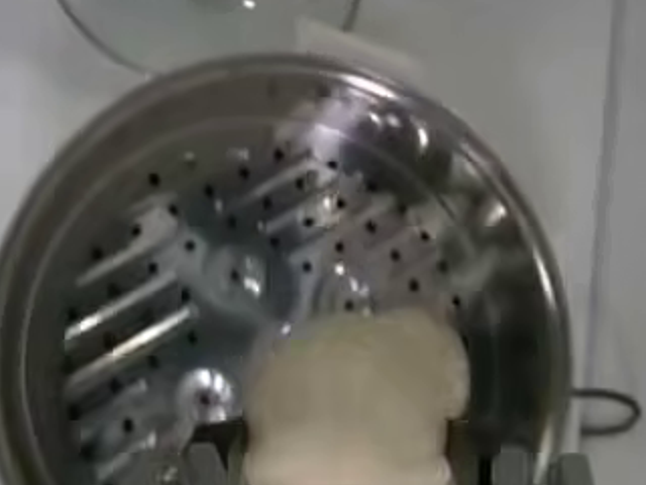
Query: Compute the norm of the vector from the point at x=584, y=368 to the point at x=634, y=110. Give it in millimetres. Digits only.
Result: 260
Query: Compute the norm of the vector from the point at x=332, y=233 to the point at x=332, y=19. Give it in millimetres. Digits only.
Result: 276
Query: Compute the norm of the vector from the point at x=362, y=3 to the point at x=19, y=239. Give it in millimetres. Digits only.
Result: 426
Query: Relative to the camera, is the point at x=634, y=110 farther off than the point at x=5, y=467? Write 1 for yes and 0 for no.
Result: 1
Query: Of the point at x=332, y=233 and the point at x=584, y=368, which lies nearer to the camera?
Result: point at x=332, y=233
